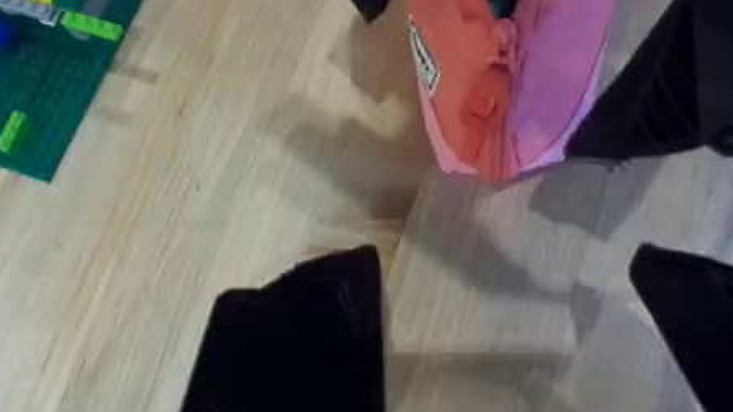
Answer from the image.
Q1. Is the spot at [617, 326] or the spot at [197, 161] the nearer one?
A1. Pretty sure it's the spot at [617, 326].

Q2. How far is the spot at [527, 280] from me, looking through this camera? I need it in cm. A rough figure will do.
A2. I'd estimate 30 centimeters.

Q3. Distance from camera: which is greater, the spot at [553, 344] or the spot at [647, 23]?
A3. That would be the spot at [647, 23].

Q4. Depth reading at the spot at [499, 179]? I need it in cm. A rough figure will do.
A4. About 29 centimeters.

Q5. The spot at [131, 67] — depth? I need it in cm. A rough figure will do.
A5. Depth: 36 centimeters.

